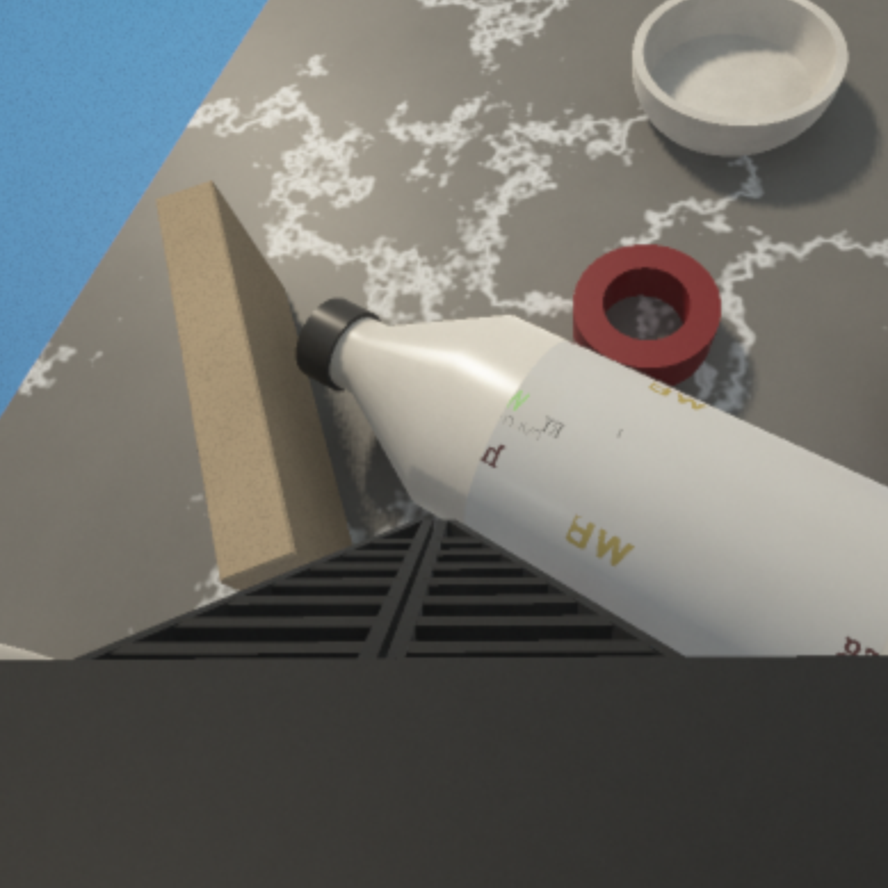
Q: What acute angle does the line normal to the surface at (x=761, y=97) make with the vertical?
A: 0°
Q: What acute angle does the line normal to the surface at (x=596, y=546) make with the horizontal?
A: 45°
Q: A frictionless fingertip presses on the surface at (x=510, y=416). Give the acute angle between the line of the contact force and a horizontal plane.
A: 79°
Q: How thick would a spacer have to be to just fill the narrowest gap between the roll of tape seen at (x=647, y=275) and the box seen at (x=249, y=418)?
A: 10 centimeters
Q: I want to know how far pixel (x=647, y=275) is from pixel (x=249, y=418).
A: 15 centimeters
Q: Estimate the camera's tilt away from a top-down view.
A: 24°
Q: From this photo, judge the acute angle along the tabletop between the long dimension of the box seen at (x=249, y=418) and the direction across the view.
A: 72°
